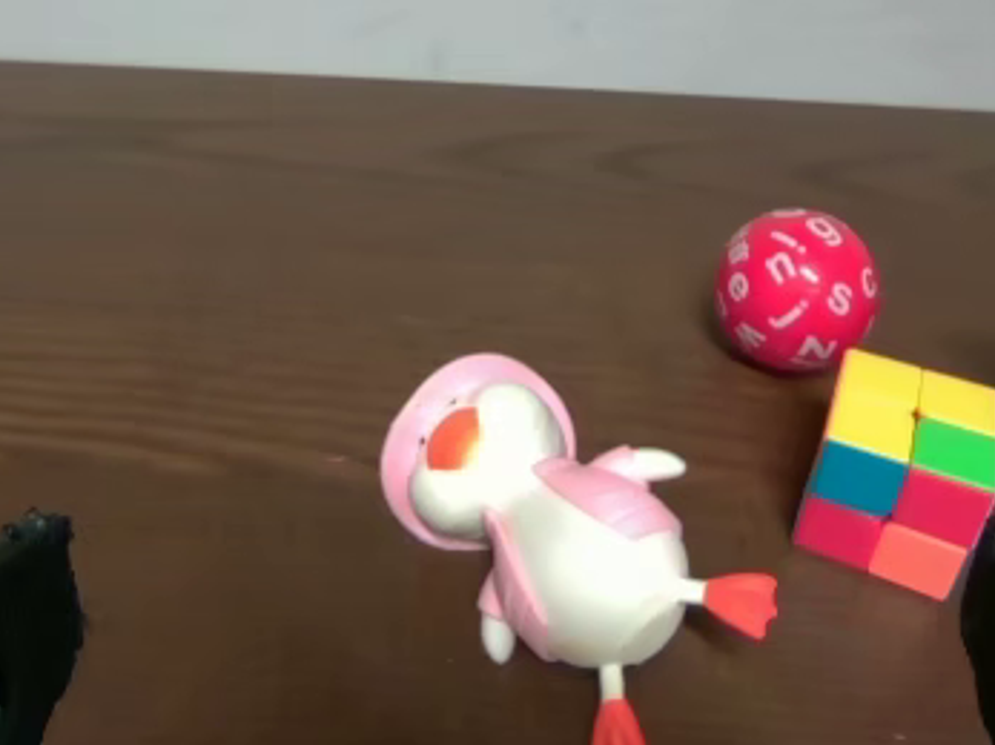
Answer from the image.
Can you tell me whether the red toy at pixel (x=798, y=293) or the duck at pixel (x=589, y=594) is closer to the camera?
The duck, by the look of it.
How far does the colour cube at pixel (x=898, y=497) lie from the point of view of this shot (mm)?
Depth: 275 mm.
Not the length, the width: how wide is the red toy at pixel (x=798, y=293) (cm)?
6.0 cm, roughly.
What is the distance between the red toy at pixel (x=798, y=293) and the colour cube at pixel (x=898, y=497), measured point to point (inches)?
Roughly 3.5 in.
